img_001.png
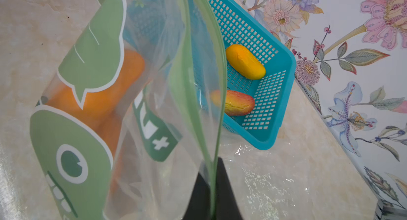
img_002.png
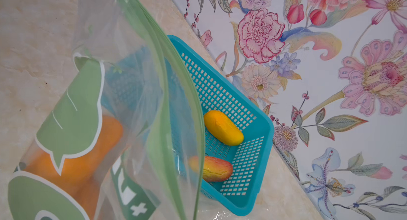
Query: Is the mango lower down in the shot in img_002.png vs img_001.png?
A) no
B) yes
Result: B) yes
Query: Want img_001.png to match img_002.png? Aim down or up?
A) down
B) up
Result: B) up
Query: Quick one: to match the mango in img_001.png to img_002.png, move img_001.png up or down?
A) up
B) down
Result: B) down
